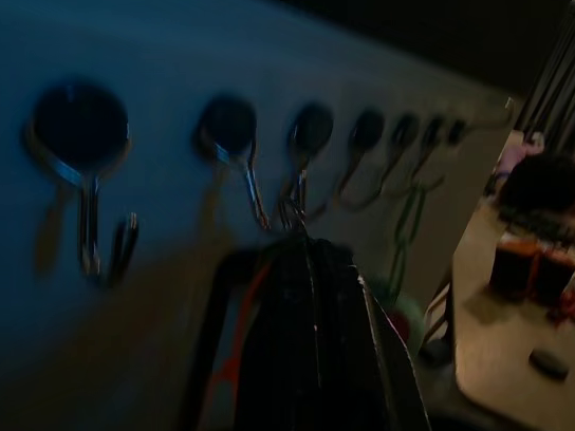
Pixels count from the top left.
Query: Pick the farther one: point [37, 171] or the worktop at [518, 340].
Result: The worktop at [518, 340]
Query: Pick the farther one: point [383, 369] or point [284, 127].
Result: Point [284, 127]
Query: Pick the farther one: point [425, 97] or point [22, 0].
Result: Point [425, 97]
